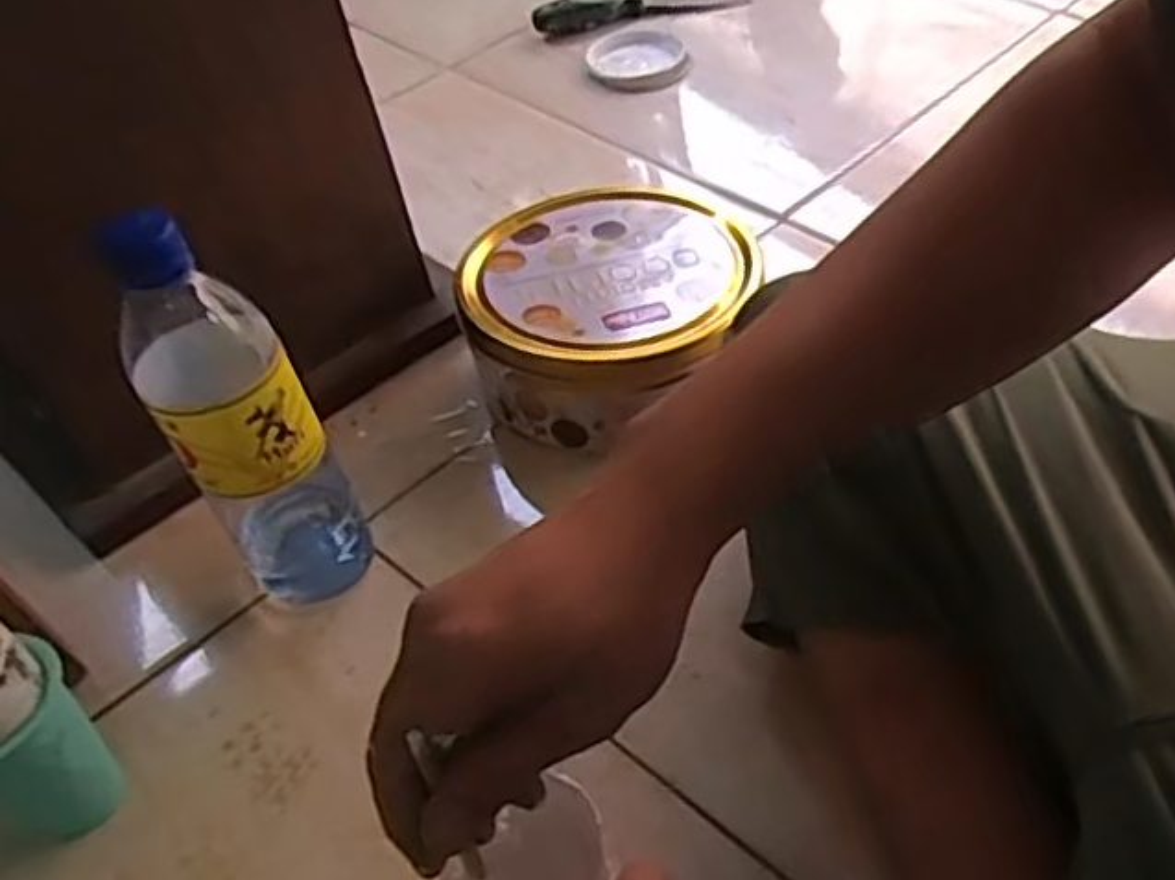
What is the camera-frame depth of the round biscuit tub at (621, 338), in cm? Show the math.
Edges: (508, 477), (754, 235)
Physical size parallel to the image plane: about 21.8 cm
Size in pixels = sqrt((754 - 508)^2 + (477 - 235)^2) = 345 px
Focal length: about 1040 px
Depth = focal length * physical size / size in pixels = 1040 * 21.8 / 345 = 65.7 cm
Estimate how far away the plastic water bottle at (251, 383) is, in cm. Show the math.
Edges: (114, 221), (351, 588)
Physical size parallel to the image plane: about 21.8 cm
Size in pixels = sqrt((351 - 114)^2 + (588 - 221)^2) = 437 px
Depth = focal length * physical size / size in pixels = 1040 * 21.8 / 437 = 51.9 cm
